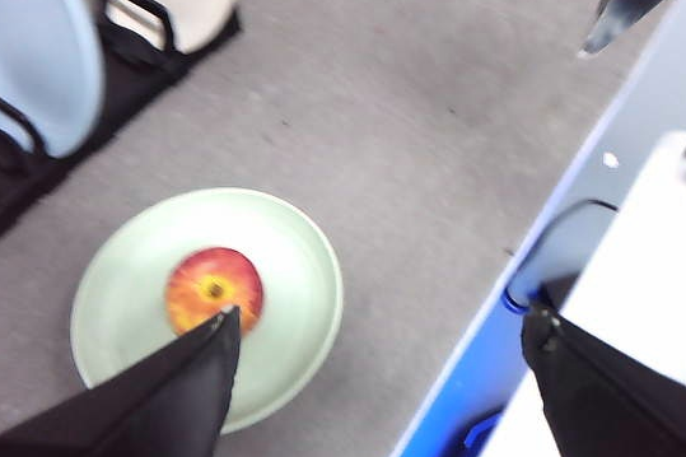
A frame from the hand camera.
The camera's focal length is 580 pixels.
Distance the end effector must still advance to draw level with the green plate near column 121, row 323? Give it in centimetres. Estimated 28.2 cm.
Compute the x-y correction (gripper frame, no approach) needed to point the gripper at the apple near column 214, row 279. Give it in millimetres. Move 128 mm to the left and 133 mm down.
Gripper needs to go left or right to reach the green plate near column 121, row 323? Left, no doubt.
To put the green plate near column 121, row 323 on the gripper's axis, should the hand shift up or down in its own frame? Move the gripper down.
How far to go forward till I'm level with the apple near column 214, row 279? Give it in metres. Looks like 0.276 m.
